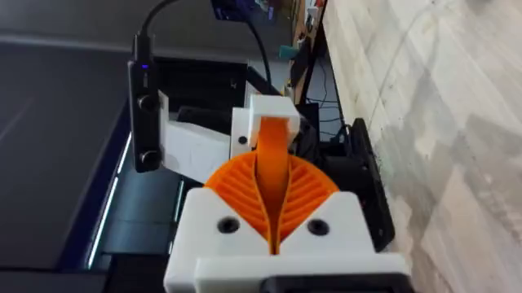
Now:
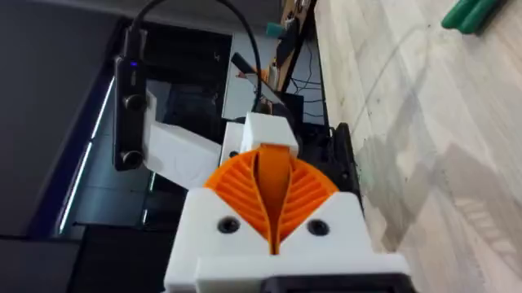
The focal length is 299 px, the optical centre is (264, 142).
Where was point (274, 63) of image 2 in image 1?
[289, 84]
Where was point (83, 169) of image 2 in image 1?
[110, 203]
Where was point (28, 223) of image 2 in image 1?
[59, 256]
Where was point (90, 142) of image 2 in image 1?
[116, 177]
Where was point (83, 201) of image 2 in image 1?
[110, 233]
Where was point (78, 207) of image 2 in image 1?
[107, 239]
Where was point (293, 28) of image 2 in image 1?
[305, 48]
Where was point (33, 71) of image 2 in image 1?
[63, 110]
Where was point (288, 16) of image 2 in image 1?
[299, 37]
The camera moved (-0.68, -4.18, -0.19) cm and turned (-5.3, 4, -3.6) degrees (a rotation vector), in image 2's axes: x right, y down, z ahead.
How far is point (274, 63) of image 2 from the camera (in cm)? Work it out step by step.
Same point in image 1: (289, 84)
Lens distortion: small
With the camera's turn undone = (289, 84) rotated by (5.3, -4, 3.6) degrees = (273, 56)
Disparity in y = 56 - 63 = -7 px, too small to triangulate
Depth ~ 170.6 cm
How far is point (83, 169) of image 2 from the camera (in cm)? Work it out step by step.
Same point in image 1: (110, 203)
Lens distortion: small
With the camera's turn undone = (110, 203) rotated by (5.3, -4, 3.6) degrees = (82, 166)
Disparity in y = 166 - 169 = -3 px, too small to triangulate
Depth ~ 257.2 cm
